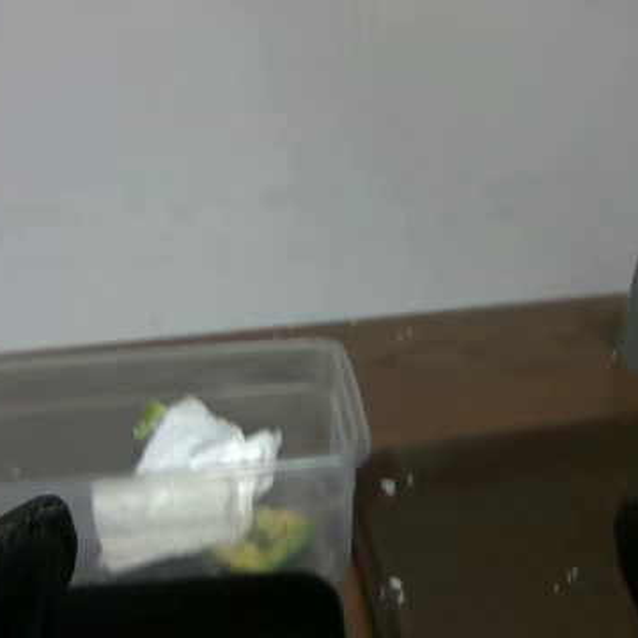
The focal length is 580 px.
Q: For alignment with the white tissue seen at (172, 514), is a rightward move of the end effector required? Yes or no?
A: no
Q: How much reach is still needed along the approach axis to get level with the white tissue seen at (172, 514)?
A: It's 13.8 cm.
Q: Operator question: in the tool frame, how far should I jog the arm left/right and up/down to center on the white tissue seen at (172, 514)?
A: Shift 8.4 cm to the left and 13.6 cm down.
